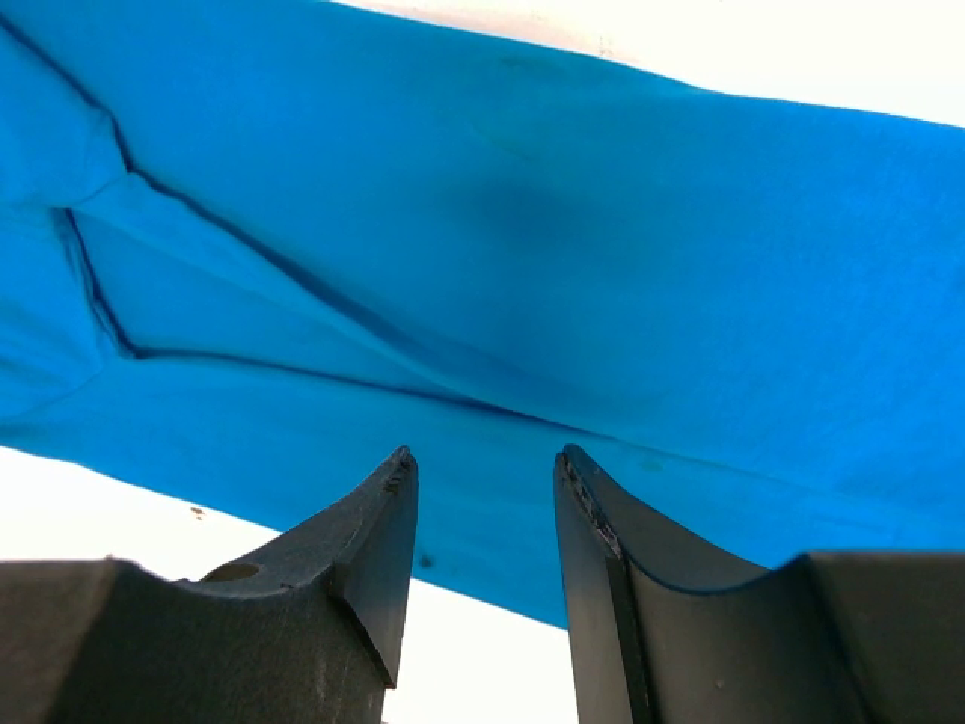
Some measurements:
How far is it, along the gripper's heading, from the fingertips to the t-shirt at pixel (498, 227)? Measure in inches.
3.6 in
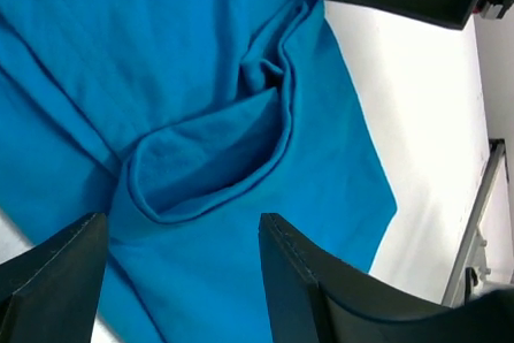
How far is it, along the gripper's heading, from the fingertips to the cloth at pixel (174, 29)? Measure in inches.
3.5 in
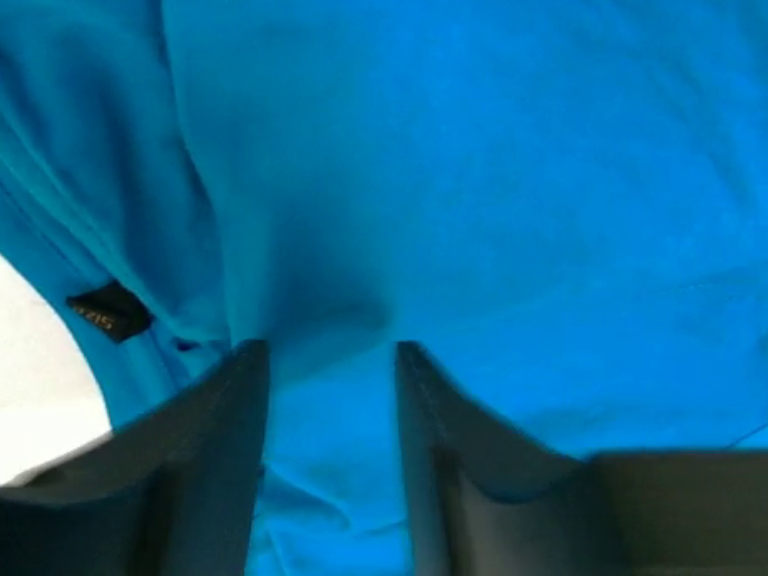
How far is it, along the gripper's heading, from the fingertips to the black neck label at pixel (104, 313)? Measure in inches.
0.7 in
